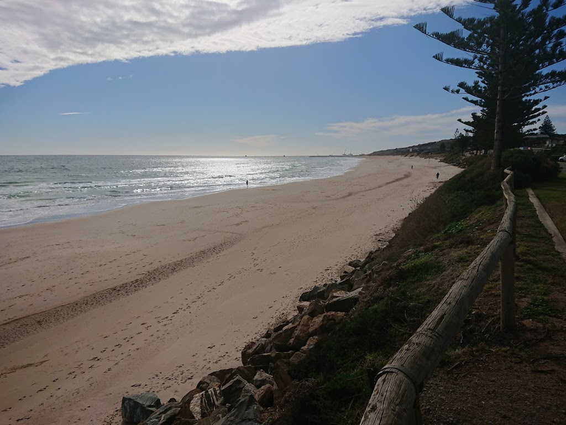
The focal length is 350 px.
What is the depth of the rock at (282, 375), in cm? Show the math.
Edges: (276, 362), (287, 388)
Actual span ~ 32.2 cm
Apparent span = sqrt((287 - 276)**2 + (388 - 362)**2) = 28 px
Distance from the camera = focal length * actual span / apparent span = 350 * 32.2 / 28 = 402.5 cm
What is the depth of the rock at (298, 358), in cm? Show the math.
Edges: (290, 364), (303, 351)
Actual span ~ 21.9 cm
Apparent span = sqrt((303 - 290)**2 + (364 - 351)**2) = 18 px
Distance from the camera = focal length * actual span / apparent span = 350 * 21.9 / 18 = 425.8 cm
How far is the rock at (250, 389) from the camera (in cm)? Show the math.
Edges: (242, 389), (257, 389)
Actual span ~ 17.5 cm
Apparent span = 257 - 242 = 15 px
Distance from the camera = focal length * actual span / apparent span = 350 * 17.5 / 15 = 408.3 cm
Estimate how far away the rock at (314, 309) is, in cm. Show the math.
Edges: (306, 309), (324, 309)
Actual span ~ 29.8 cm
Apparent span = 324 - 306 = 18 px
Distance from the camera = focal length * actual span / apparent span = 350 * 29.8 / 18 = 579.4 cm
